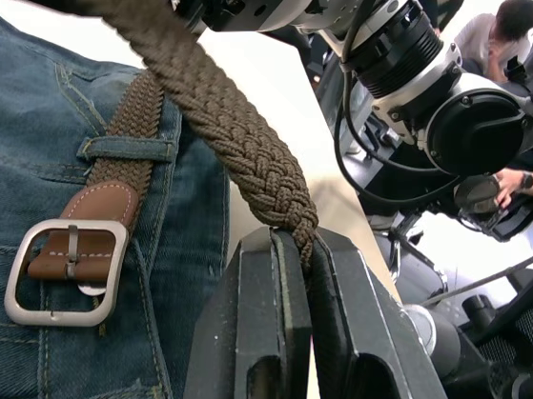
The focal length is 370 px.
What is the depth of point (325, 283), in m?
0.07
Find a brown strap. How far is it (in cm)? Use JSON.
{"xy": [260, 163], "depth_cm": 8.3}
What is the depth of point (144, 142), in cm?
21.6
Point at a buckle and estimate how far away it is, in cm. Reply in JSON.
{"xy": [17, 312], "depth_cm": 13.5}
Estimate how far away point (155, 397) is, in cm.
12.8
